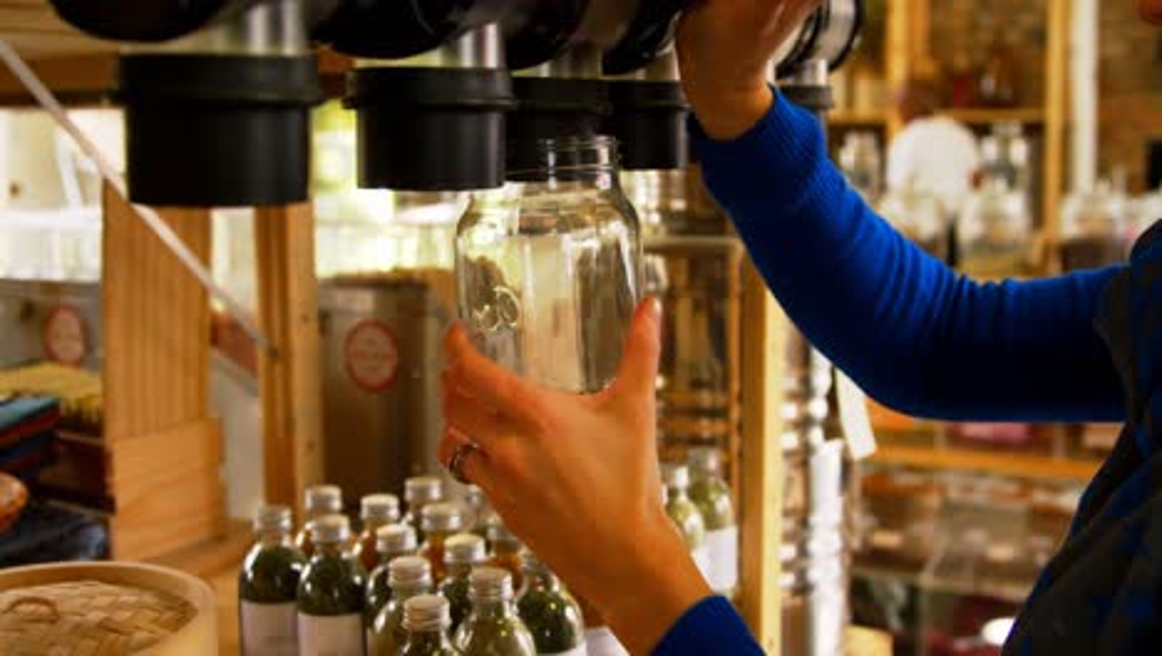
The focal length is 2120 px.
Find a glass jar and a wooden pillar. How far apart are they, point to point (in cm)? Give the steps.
Glass jar: at (552, 267), depth ~ 151.4 cm
Wooden pillar: at (157, 386), depth ~ 208.2 cm
Gap in the image plane ~ 40.7 cm
Depth gap = 208.2 - 151.4 = 56.8 cm
Distance = sqrt(gap in the image plane**2 + depth gap**2) = sqrt(40.7**2 + 56.8**2) = 69.9 cm
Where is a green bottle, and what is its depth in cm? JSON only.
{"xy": [716, 520], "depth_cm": 198.6}
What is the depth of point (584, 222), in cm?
150.9
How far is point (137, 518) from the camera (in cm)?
204.4
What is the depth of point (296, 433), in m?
2.08
